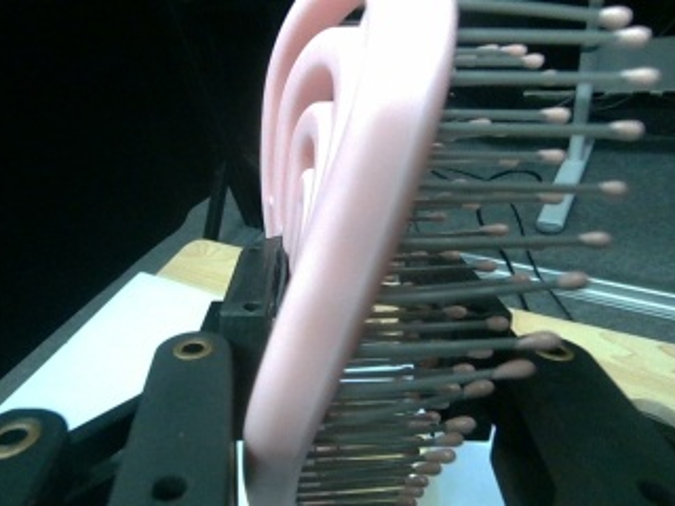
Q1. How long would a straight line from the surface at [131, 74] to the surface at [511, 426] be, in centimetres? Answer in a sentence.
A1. Between the surface at [131, 74] and the surface at [511, 426], the distance is 134.6 centimetres.

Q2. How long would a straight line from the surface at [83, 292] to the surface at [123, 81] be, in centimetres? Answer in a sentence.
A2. Between the surface at [83, 292] and the surface at [123, 81], the distance is 57.9 centimetres.

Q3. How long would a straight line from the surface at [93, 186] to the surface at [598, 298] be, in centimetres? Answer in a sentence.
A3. Between the surface at [93, 186] and the surface at [598, 298], the distance is 129.3 centimetres.

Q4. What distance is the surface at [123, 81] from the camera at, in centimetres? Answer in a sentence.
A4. From where the picture was taken, the surface at [123, 81] is about 115.9 centimetres away.

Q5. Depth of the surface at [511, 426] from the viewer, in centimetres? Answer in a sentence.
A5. Along the camera's viewing axis, the surface at [511, 426] is 7.0 centimetres out.

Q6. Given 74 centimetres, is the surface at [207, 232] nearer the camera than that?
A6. No.

